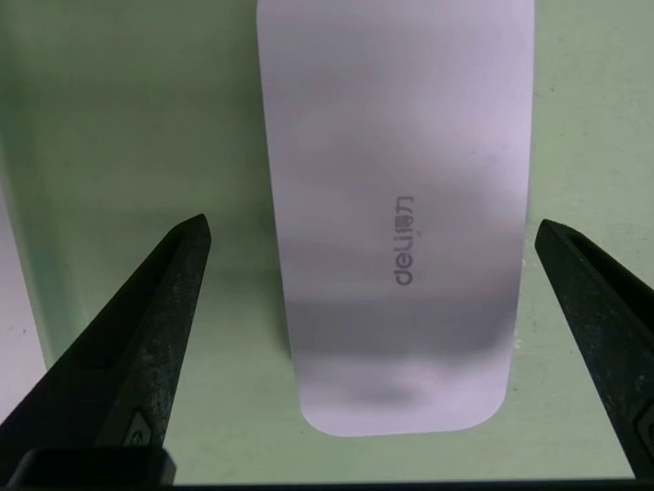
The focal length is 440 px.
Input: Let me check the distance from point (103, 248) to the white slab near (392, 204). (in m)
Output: Measured in 3D, the distance from point (103, 248) to the white slab near (392, 204) is 0.095 m.
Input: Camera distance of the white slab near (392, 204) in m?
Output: The z-distance from the camera to the white slab near (392, 204) is 0.102 m.
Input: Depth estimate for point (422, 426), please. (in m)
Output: The distance from the camera to point (422, 426) comes out to 0.131 m.
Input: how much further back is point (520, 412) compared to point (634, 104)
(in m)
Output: Compared with point (634, 104), point (520, 412) is farther from the lens by 0.034 m.
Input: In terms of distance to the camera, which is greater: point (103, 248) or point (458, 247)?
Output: Comparing point (103, 248) with point (458, 247), the object at greater depth is point (103, 248).
